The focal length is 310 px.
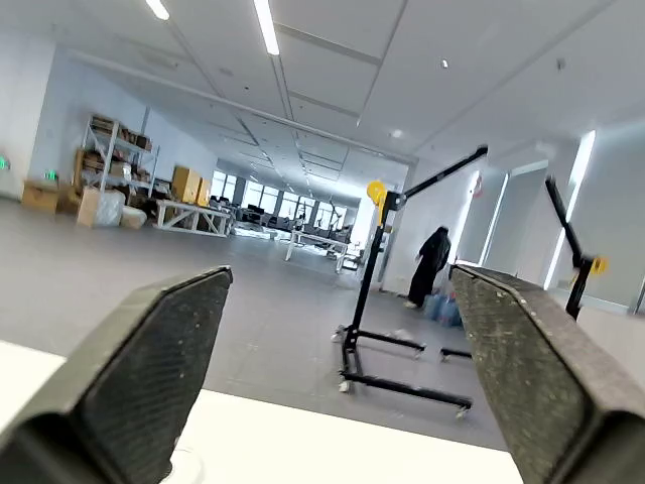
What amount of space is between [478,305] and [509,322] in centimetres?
1.3

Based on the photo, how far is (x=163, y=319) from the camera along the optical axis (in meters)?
0.064

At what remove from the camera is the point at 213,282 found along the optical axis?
0.283ft

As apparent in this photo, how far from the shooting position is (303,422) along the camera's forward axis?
1.193ft

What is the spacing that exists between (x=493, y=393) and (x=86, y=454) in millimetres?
81

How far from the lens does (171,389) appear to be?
0.067 m

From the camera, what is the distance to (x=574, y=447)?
0.051 m

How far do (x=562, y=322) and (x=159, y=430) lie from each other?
84 mm

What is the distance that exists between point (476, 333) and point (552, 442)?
0.097ft

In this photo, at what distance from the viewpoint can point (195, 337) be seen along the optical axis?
0.076 meters

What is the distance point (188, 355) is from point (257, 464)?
0.289 meters

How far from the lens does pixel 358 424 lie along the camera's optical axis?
1.221 feet

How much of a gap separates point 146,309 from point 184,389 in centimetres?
2.3

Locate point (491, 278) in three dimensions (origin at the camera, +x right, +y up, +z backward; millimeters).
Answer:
(39, -6, -77)

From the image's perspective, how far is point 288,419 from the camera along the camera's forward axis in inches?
14.37

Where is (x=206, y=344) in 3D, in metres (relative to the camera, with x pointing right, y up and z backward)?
(-0.035, -0.024, -0.082)

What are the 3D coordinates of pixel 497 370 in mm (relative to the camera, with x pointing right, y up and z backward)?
(38, -27, -72)

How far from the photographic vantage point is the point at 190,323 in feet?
0.244
